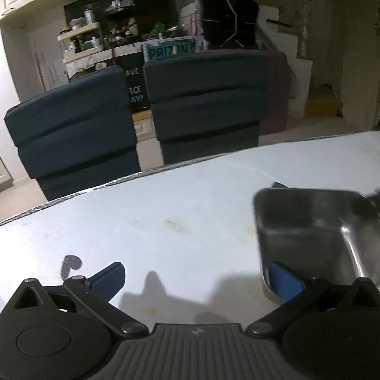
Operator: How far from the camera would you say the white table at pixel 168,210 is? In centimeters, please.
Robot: The white table at pixel 168,210 sits about 25.0 centimeters away.
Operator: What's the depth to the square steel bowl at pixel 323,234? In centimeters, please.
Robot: The square steel bowl at pixel 323,234 sits about 20.0 centimeters away.
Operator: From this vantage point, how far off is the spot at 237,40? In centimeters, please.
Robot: That's 137.3 centimeters.
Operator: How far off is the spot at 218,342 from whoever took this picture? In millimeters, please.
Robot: I'd estimate 51 millimeters.
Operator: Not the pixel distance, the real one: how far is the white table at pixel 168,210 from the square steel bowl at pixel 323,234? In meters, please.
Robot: ~0.176 meters
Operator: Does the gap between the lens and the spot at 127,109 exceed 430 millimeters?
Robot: yes
